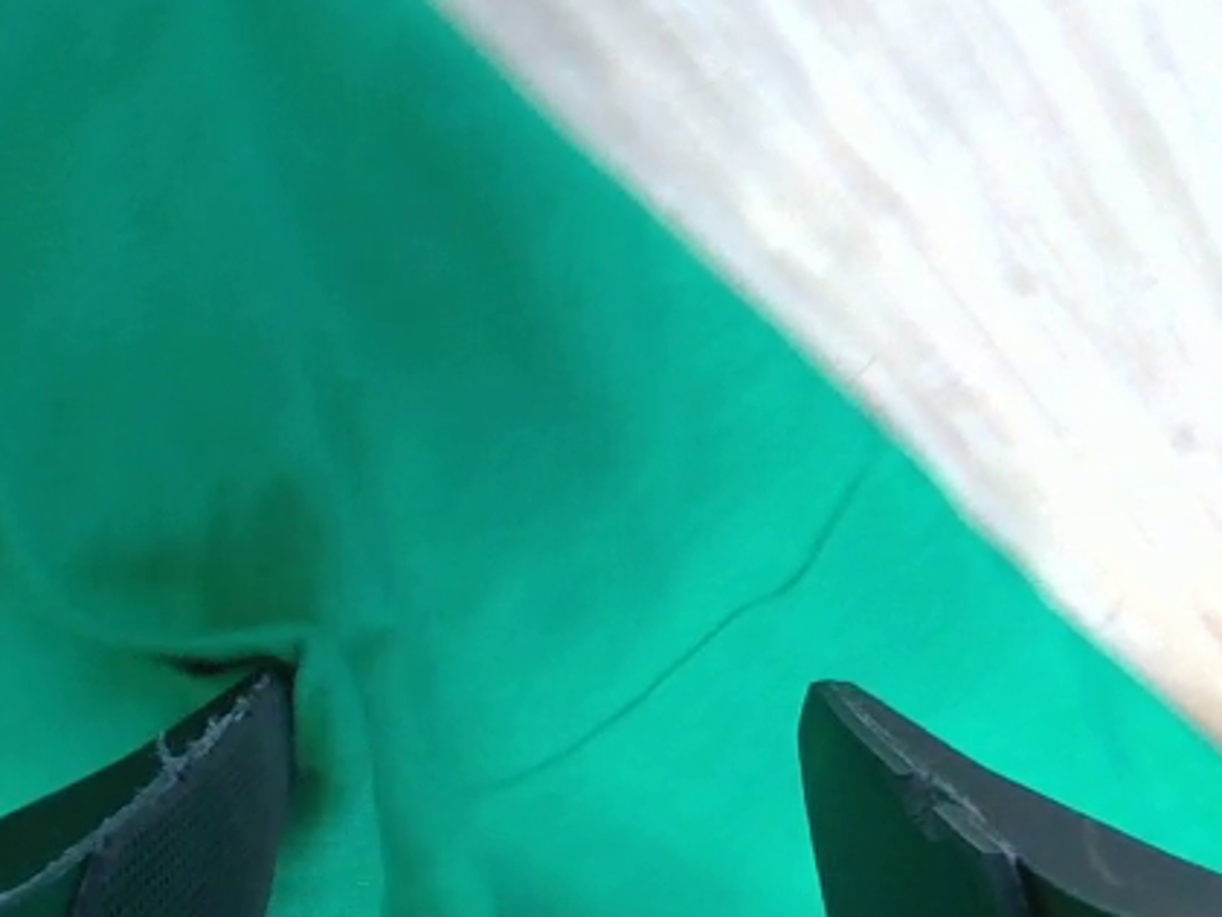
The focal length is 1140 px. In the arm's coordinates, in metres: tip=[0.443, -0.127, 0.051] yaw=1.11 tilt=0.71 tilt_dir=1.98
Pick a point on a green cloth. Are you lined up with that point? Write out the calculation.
Green cloth: pixel (134, 303)
Spot straight below the gripper: (455, 623)
Error right in the picture ~ -0.041 m
Error up in the picture ~ 0.051 m
Picture right, in the arm's axes = (cos(yaw), sin(yaw)) = (cos(1.11), sin(1.11)) = (0.445, 0.896)
Picture up, in the arm's axes = (-sin(yaw), cos(yaw)) = (-0.896, 0.445)
Move = error right * picture right + error up * picture up = -0.041 * (0.445, 0.896) + 0.051 * (-0.896, 0.445) = (-0.064, -0.014) m
New position = tip + move = (0.443, -0.127) + (-0.064, -0.014) = (0.379, -0.141) m
Length of the move = sqrt((-0.064)**2 + (-0.014)**2) = 0.066 m
Lined up (within 0.02 m)? 0.066 >= 0.02, so no
